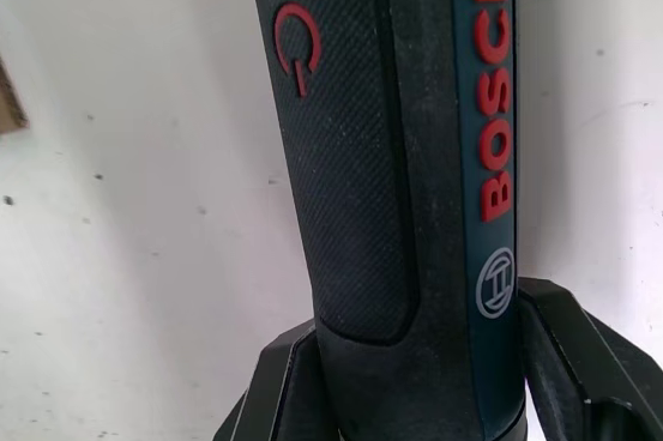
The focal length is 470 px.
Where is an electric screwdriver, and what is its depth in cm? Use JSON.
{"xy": [392, 86], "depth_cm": 5.9}
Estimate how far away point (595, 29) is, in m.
0.083
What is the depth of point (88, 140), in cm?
9.8
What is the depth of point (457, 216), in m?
0.064
